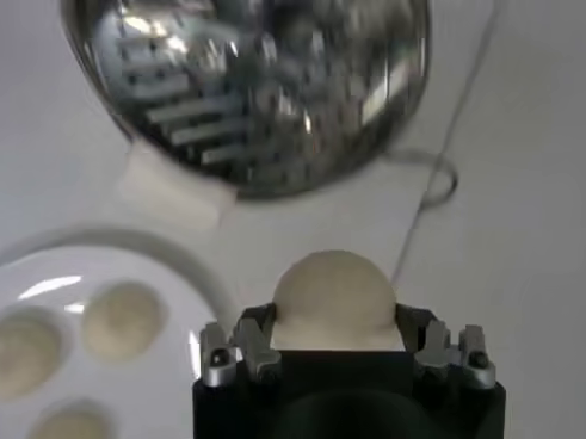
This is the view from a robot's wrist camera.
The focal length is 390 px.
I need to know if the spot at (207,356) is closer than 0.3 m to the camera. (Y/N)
Y

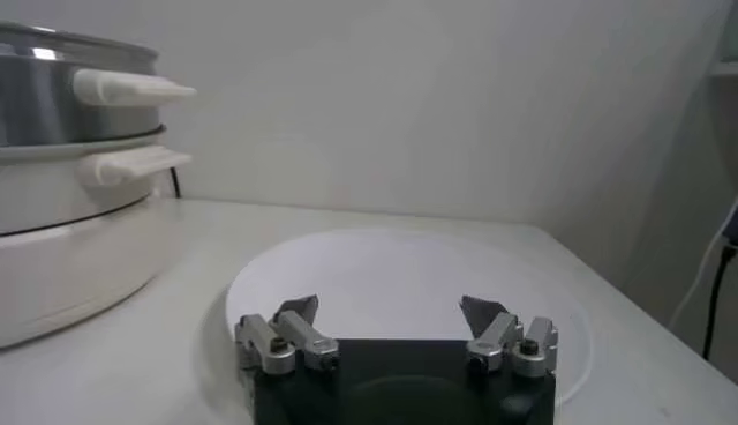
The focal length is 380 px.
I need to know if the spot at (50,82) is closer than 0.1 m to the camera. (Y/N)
N

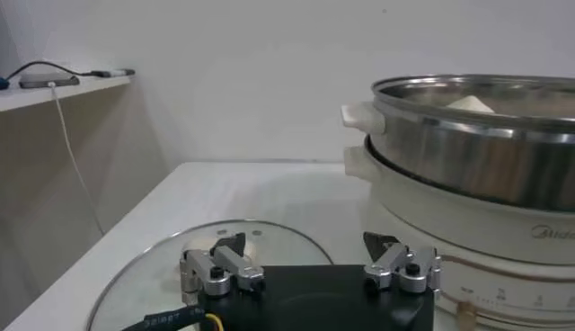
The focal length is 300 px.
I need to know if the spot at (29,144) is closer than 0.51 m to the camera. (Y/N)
N

